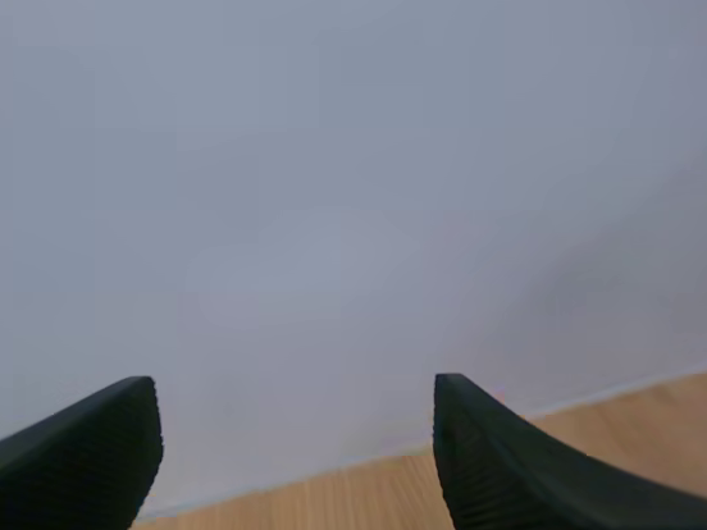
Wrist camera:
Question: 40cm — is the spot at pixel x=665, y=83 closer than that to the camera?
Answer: yes

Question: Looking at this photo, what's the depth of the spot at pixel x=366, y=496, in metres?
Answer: 0.401m

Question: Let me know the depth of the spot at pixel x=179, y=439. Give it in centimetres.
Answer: 35.1cm

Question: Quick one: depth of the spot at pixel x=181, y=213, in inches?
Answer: 9.2in

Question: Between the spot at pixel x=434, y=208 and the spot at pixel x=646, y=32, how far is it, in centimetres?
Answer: 11.7cm

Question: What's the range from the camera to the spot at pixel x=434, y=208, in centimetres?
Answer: 25.5cm

